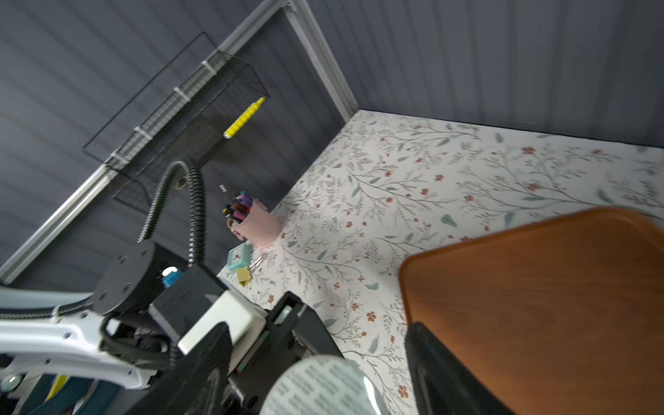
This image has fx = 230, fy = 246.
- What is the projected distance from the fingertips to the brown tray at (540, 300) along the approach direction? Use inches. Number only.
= 6.0
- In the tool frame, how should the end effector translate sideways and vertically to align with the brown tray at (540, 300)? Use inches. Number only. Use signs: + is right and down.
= [10.9, 5.8]
